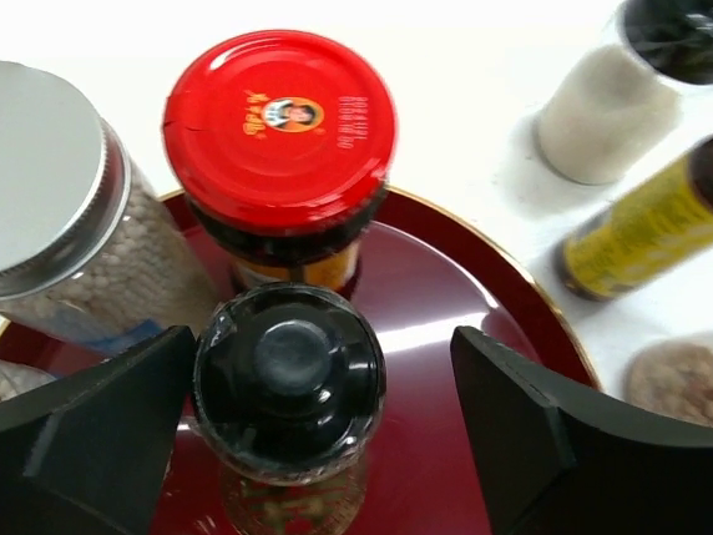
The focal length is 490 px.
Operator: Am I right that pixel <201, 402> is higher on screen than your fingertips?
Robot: no
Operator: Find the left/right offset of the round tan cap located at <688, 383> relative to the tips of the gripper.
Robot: right 185 millimetres
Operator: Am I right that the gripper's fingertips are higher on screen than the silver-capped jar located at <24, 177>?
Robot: no
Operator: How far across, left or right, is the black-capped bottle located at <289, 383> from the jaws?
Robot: left 6 millimetres
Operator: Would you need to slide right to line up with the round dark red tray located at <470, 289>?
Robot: yes
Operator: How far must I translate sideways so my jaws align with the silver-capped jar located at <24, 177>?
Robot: left 66 millimetres
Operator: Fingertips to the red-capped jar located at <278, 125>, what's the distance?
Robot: about 63 millimetres
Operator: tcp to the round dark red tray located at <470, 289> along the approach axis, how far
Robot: about 84 millimetres
